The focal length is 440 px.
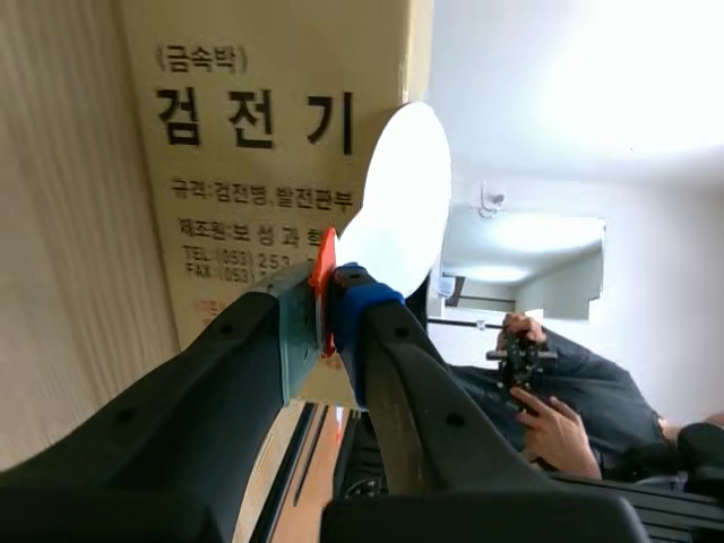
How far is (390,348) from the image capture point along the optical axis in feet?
0.26

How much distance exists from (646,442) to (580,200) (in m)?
2.04

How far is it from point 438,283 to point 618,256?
1.05 meters

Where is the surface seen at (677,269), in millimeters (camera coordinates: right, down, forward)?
(1747, 5, 2479)

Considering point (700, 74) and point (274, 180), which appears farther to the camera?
point (700, 74)

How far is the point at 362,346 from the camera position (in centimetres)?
9.4

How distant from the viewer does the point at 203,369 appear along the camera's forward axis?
0.07 metres

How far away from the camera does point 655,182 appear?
2537 millimetres

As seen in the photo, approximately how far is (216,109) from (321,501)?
58.7cm

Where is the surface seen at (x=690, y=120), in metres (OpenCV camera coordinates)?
(1.415, -0.653, 1.919)

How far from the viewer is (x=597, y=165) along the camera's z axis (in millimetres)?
2461

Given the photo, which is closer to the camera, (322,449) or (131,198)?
(131,198)

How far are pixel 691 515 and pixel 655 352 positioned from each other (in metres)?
2.02

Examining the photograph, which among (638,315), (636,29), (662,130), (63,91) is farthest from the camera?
(638,315)

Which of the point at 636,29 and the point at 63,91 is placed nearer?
the point at 63,91

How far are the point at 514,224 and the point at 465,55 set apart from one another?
1.27 m

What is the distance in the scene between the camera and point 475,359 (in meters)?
2.56

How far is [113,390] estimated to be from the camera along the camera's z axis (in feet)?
0.56

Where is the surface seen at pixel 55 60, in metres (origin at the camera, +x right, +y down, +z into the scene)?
(-0.093, -0.062, 0.130)

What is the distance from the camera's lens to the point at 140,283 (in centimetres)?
18.0

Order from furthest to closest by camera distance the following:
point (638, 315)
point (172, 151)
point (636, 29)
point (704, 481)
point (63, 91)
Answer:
point (638, 315) > point (636, 29) > point (704, 481) > point (172, 151) > point (63, 91)

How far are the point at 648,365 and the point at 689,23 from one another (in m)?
1.75

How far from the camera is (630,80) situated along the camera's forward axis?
5.656ft
